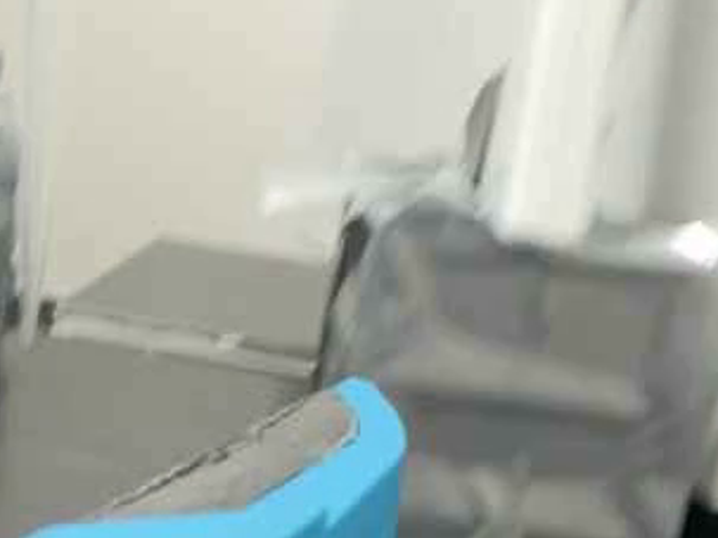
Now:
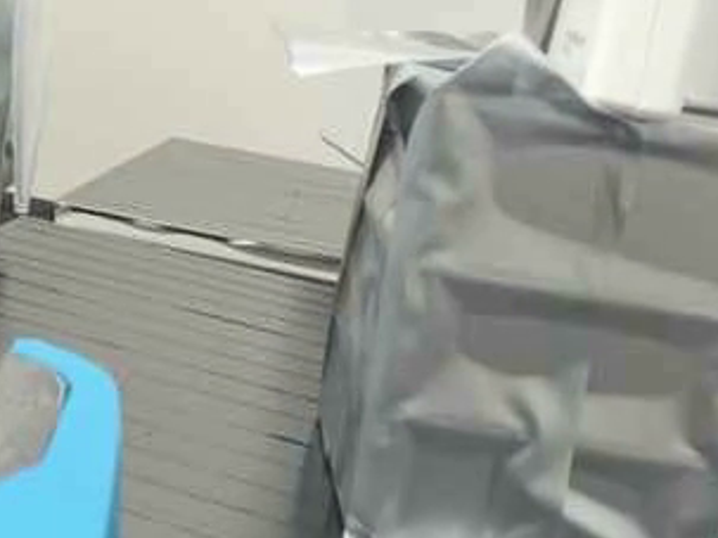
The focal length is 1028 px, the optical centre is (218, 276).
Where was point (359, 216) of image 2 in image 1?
[326, 326]
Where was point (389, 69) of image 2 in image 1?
[346, 201]
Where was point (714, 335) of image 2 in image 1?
[631, 426]
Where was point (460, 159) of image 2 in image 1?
[405, 283]
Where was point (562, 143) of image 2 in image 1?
[491, 267]
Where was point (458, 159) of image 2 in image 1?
[403, 283]
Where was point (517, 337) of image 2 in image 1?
[464, 434]
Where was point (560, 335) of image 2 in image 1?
[501, 431]
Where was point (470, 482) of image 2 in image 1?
out of view
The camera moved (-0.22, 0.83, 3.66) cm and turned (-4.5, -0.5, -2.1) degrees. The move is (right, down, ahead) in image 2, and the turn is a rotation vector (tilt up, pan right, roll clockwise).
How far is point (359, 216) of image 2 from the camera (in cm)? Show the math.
Same point in image 1: (326, 326)
Lens distortion: small
Corrected for the turn = (326, 326) rotated by (4.5, 0.5, 2.1) degrees = (335, 249)
Shift in y = 249 - 216 = 33 px
Pixels from centre = 249 - 276 = -27 px
Depth = (focal length · move down - pixels from centre · move ahead) / shift = (1028 · 0.83 - (-27) · 3.66) / 33 = (853.24 - (-98.82)) / 33 = 952.06 / 33 = 28.9 cm
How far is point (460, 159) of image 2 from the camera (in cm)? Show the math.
Same point in image 1: (405, 283)
Lens distortion: small
Corrected for the turn = (405, 283) rotated by (4.5, 0.5, 2.1) degrees = (416, 209)
Shift in y = 209 - 159 = 50 px
Pixels from centre = 209 - 276 = -67 px
Depth = (focal length · move down - pixels from centre · move ahead) / shift = (1028 · 0.83 - (-67) · 3.66) / 50 = (853.24 - (-245.22)) / 50 = 1098.46 / 50 = 22.0 cm
